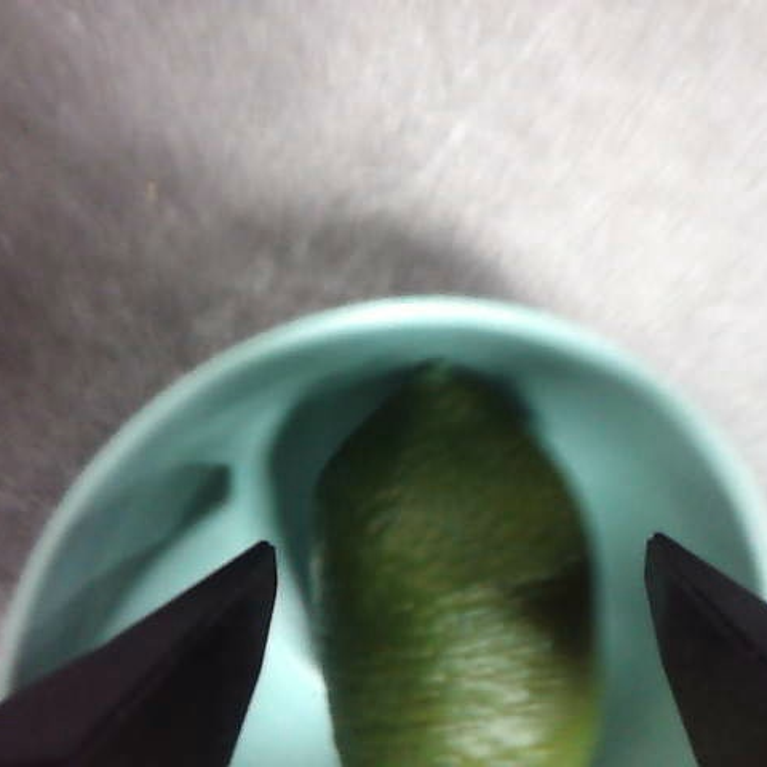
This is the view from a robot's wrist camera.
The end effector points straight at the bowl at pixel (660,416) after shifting 0.033 m to the right and 0.022 m up.
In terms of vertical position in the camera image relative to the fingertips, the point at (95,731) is further down.
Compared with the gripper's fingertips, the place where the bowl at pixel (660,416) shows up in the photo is higher.
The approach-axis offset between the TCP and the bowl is 0.011 m.
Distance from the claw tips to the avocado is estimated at 0.010 m.
